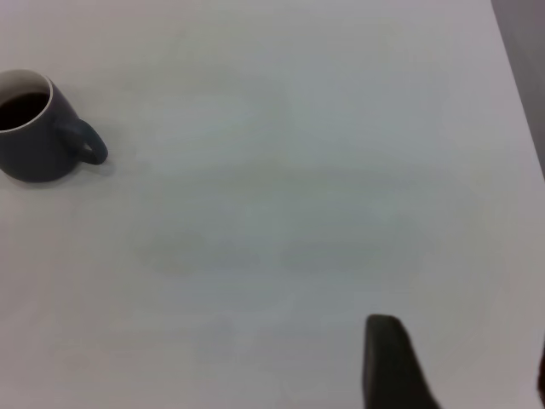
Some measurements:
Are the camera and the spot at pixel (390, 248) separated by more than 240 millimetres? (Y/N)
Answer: Y
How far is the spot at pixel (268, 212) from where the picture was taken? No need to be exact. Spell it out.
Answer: five hundred thirty-seven millimetres
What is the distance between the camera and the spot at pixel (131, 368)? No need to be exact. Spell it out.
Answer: four hundred fifty-nine millimetres
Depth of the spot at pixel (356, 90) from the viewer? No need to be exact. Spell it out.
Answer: six hundred twenty millimetres
